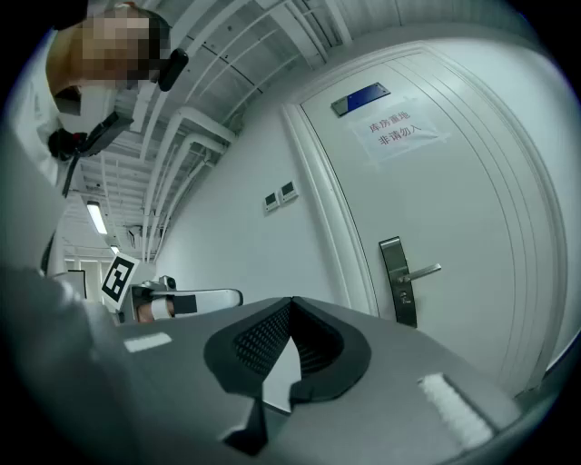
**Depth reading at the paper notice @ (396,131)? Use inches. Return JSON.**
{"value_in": 14.7}

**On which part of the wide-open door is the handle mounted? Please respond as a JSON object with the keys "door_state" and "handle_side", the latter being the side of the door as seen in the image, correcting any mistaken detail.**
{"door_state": "closed, not wide open", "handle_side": "left"}

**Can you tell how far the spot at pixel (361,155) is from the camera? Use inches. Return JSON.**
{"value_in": 18.0}

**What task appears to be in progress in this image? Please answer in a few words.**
Possibly approaching a door to open it with a hand-held gripper

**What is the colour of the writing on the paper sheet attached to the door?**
Red

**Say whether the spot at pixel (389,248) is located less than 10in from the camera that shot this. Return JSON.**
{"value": false}

